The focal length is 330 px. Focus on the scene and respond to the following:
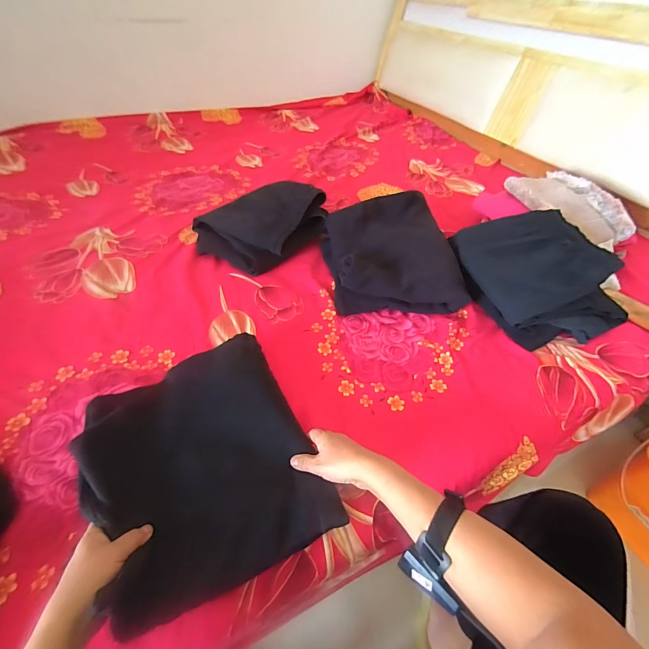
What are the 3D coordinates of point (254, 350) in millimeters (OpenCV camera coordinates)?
(-131, 48, 614)

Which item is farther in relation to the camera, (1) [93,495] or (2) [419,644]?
(2) [419,644]

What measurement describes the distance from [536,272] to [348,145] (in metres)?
1.02

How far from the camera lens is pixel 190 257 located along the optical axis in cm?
83.0

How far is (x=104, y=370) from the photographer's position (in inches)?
23.80

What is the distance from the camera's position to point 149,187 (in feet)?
3.67

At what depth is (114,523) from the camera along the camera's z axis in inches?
15.21

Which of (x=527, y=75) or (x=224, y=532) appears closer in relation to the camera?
(x=224, y=532)

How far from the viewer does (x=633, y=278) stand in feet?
2.67

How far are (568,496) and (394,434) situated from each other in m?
0.24

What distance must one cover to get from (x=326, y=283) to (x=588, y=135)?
95.9 cm

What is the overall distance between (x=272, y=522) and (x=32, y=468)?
0.38 meters

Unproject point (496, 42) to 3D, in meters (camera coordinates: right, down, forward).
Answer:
(0.612, -1.003, 1.170)

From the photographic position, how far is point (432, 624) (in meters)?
0.62

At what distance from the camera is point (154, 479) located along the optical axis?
1.450 ft

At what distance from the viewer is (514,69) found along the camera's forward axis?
3.752 ft

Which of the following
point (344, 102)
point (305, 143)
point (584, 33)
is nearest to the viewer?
point (584, 33)

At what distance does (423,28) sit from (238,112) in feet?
2.92

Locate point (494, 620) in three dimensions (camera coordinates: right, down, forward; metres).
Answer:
(0.151, 0.262, 0.292)

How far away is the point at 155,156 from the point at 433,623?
1646 mm

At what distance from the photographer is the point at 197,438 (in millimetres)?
484

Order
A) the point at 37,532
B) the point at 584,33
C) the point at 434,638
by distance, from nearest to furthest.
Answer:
the point at 37,532 → the point at 434,638 → the point at 584,33

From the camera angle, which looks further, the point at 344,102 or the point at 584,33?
the point at 344,102
